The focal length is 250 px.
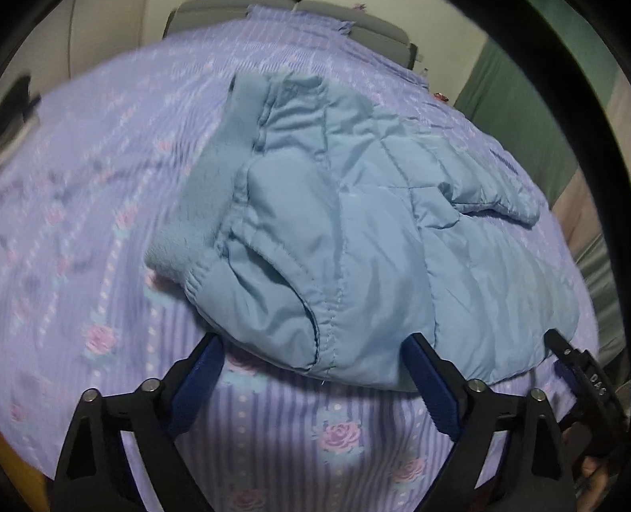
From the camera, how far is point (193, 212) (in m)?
0.099

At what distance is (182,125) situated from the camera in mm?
188

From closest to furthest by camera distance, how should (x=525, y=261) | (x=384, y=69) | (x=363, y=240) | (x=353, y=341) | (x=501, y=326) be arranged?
(x=353, y=341) → (x=363, y=240) → (x=501, y=326) → (x=525, y=261) → (x=384, y=69)

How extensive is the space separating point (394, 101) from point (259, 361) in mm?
527

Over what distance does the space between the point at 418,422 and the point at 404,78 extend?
152.2cm

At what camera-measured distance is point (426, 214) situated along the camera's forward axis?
0.541ft

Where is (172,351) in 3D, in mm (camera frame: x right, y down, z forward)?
(-67, 44, 96)

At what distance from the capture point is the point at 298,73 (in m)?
0.180

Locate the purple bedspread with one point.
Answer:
(97, 197)

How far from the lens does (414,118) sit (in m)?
0.377

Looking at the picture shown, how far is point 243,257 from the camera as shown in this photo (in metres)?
0.092

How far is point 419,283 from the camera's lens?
0.378 ft

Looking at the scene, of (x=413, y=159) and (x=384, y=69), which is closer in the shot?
(x=413, y=159)

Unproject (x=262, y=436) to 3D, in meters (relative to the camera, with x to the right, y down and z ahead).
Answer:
(-0.025, 0.085, 0.092)

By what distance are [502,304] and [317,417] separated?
6.14 inches

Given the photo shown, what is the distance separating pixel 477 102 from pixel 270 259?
2086 mm

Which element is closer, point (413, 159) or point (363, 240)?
point (363, 240)

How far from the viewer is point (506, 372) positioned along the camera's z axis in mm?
120
